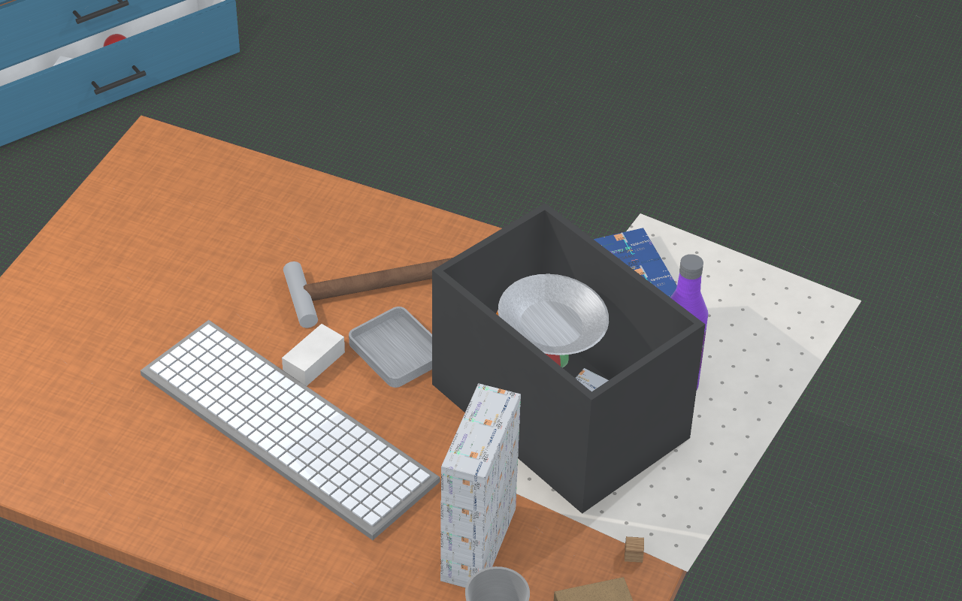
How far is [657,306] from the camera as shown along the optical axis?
2.692 meters

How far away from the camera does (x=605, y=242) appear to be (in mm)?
3038

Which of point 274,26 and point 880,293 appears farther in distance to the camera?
point 274,26

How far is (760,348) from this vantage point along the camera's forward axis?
292.2cm

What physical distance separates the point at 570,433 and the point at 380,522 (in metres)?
0.272

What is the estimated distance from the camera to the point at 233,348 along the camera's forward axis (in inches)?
113.42

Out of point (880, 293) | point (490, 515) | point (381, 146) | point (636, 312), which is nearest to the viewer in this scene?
point (490, 515)

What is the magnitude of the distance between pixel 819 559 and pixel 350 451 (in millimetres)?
1062

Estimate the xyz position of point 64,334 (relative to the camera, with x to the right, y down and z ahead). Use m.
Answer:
(-0.584, 0.048, 2.918)

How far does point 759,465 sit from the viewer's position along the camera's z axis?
3.623 meters

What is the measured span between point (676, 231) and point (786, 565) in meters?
0.700

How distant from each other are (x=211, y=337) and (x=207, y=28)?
1.538 m

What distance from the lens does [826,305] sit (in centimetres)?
298.4

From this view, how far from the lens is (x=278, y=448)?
108.46 inches

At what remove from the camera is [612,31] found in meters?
4.479

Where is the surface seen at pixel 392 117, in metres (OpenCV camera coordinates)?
(-0.181, -0.375, 4.266)

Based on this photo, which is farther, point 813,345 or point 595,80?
point 595,80
